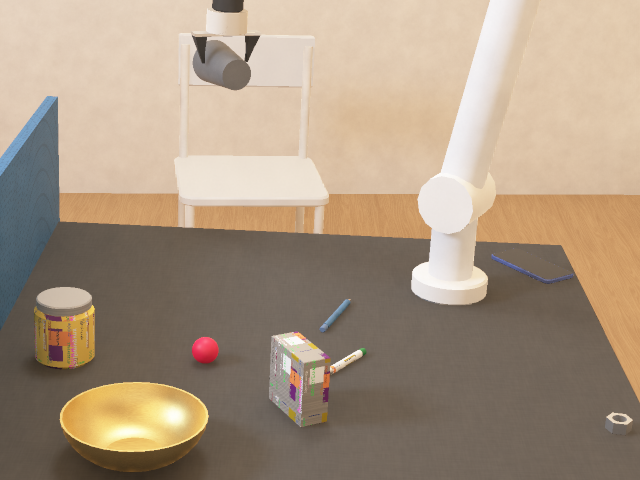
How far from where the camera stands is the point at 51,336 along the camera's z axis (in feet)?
6.385

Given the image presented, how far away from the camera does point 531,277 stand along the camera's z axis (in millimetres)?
2417

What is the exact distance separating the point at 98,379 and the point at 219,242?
605 mm

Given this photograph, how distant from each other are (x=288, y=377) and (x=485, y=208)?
58.3 cm

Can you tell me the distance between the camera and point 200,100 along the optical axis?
17.016 feet

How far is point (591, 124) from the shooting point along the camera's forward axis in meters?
5.463

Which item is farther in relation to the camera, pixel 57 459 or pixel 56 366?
pixel 56 366

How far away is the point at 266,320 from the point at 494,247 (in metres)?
0.578

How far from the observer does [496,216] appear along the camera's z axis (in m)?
5.246

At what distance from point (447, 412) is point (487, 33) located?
622mm

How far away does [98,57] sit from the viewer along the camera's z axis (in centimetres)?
506.9

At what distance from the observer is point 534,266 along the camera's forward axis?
244.7cm

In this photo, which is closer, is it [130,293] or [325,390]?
[325,390]

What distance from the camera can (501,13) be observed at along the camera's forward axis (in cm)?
210.1

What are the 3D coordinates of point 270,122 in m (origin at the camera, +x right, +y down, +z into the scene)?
(-0.195, -0.462, 5.259)

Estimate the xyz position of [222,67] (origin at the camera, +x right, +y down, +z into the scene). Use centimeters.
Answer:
(-17.2, -30.5, 236.0)
